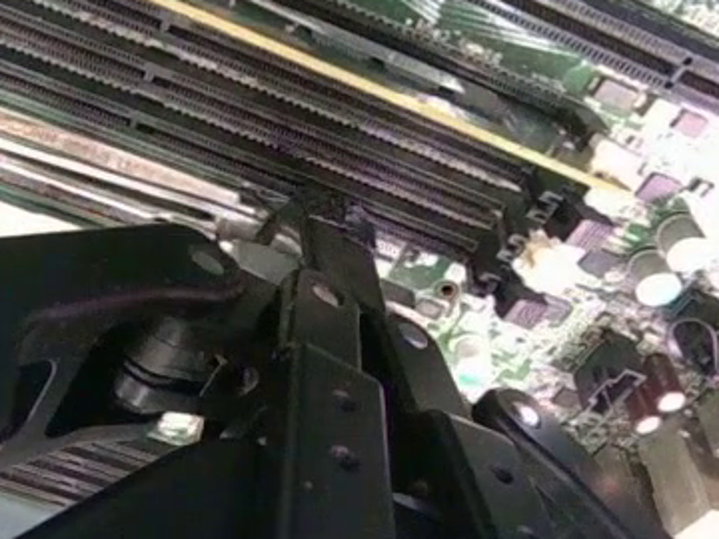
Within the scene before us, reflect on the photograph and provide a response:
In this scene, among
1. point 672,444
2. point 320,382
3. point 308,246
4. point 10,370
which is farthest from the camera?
point 672,444

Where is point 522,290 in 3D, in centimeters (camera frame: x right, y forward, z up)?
(3.0, 15.2, -0.4)

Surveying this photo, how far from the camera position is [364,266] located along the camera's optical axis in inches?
5.48

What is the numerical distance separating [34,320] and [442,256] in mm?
97

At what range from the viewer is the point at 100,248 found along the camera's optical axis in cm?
9.7

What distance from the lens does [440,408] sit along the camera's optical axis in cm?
11.1

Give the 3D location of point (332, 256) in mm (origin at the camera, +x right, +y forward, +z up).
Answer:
(-5, 136, 2)

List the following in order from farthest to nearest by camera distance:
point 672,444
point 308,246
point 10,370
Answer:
point 672,444 → point 308,246 → point 10,370

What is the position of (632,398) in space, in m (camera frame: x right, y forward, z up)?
(0.059, 0.182, -0.028)

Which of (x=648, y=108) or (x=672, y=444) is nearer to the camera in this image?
(x=648, y=108)

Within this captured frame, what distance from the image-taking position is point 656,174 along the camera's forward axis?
0.154 m

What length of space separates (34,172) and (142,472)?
0.306ft

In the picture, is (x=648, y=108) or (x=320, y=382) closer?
(x=320, y=382)

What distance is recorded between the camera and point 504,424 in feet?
0.383

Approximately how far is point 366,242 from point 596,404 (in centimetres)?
6.7

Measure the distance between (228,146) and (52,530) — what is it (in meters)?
0.095

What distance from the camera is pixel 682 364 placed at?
181 millimetres

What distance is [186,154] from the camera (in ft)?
0.491

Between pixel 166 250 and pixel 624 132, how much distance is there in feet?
0.292

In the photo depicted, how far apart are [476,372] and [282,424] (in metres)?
0.100

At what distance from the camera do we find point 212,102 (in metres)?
0.143

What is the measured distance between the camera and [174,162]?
0.151 metres

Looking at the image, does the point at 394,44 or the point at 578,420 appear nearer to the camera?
the point at 394,44
